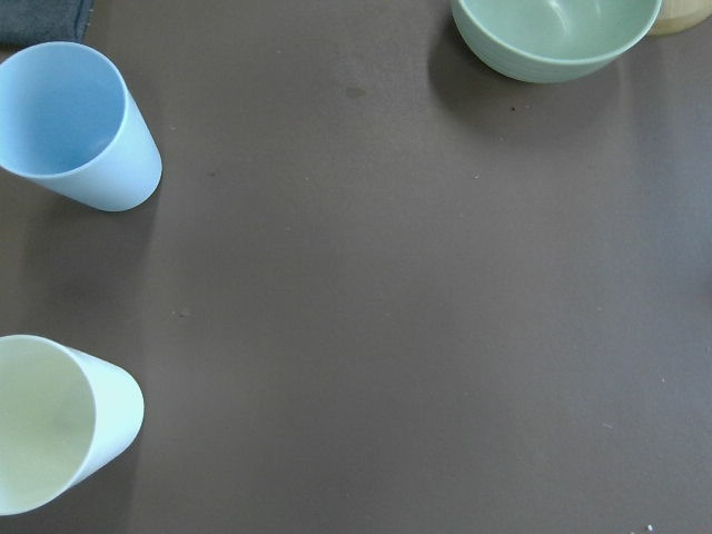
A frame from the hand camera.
Query: Depth estimate for the point at (10, 16), please. No need to be exact.
Result: 0.35 metres
Query: How far is the point at (36, 465) from me, looking through this camera? No need to be exact.
Result: 0.29 metres
Query: I need the depth offset of the point at (290, 75) relative to the point at (128, 158), please. No need to be exact.
Result: 0.08 metres
